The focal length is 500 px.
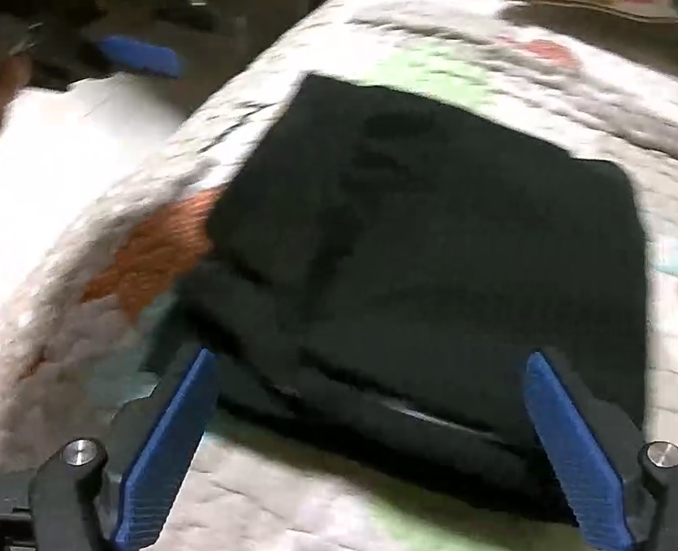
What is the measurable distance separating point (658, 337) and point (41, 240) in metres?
0.785

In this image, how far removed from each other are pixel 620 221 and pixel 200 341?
18.7 centimetres

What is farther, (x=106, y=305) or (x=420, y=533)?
(x=106, y=305)

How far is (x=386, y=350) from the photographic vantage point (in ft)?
0.547

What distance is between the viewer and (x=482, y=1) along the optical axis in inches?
16.34

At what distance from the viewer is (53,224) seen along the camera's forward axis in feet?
2.287

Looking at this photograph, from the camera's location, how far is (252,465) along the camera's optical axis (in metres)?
0.191

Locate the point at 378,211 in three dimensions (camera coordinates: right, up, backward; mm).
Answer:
(16, 25, -198)

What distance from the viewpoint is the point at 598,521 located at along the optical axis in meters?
0.072

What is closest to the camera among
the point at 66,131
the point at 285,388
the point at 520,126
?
the point at 285,388

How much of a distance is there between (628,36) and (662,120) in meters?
0.156

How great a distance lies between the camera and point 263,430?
200 mm

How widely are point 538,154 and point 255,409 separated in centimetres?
16.4

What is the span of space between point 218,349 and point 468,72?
28.0 cm

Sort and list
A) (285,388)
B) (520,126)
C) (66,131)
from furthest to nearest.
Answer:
(66,131)
(520,126)
(285,388)

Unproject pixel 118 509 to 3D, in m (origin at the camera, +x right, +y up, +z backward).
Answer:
(-0.036, -0.039, -0.070)

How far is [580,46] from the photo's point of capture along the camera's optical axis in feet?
1.245

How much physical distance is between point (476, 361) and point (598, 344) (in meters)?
0.047

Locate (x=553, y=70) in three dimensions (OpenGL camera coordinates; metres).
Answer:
(0.161, 0.151, -0.327)

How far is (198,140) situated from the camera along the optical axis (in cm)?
31.8

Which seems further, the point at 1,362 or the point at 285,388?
the point at 1,362

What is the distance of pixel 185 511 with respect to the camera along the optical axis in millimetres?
177

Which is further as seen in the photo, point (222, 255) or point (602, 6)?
point (602, 6)
